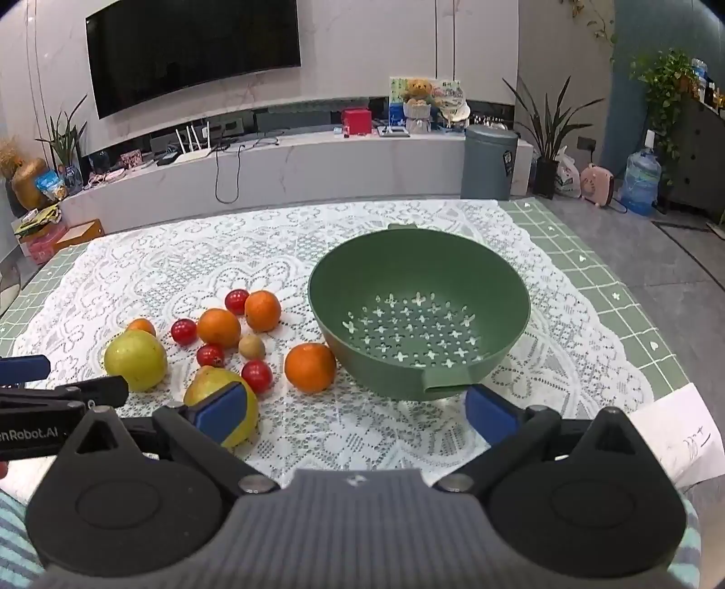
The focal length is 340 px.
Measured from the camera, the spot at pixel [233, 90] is 1438 mm away.
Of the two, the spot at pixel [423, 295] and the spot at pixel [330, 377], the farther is the spot at pixel [423, 295].
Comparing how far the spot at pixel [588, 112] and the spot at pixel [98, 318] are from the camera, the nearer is the spot at pixel [98, 318].
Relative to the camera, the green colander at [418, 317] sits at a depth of 374 mm.
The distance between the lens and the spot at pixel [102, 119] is 1372 mm.
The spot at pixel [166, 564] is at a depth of 32 mm.
